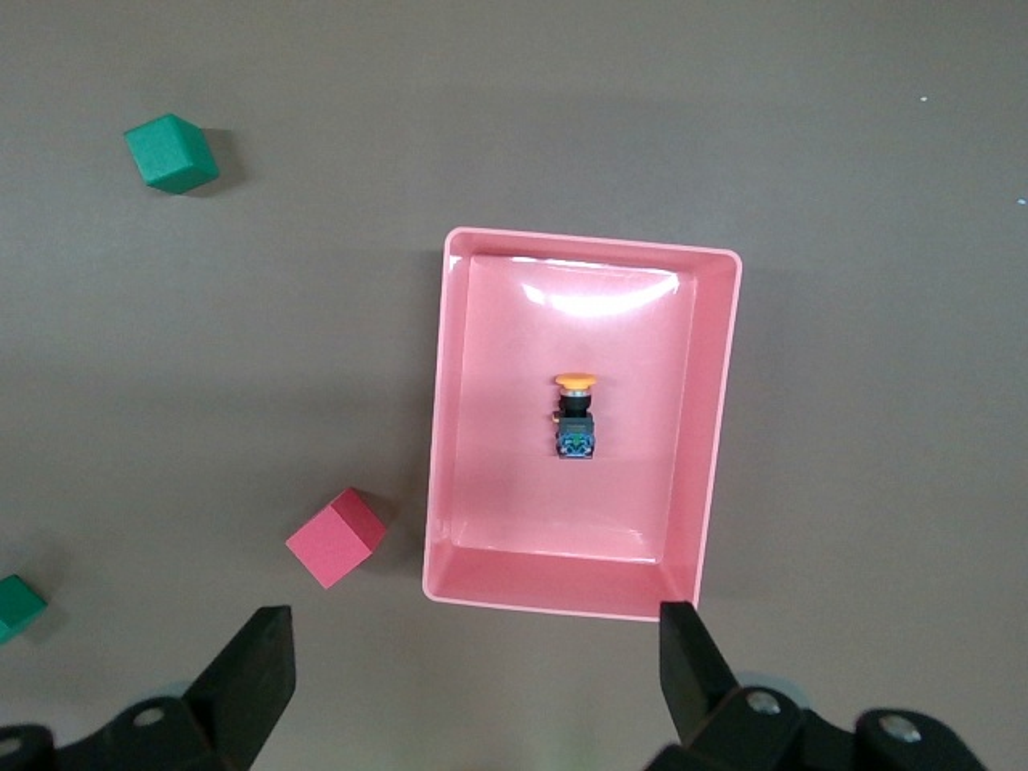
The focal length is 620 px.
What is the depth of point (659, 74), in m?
0.569
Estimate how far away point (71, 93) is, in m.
0.590
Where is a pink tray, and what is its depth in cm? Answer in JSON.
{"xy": [534, 530], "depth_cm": 63.4}
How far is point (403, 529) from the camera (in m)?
0.638
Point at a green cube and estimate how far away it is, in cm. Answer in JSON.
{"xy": [169, 148], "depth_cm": 54.5}
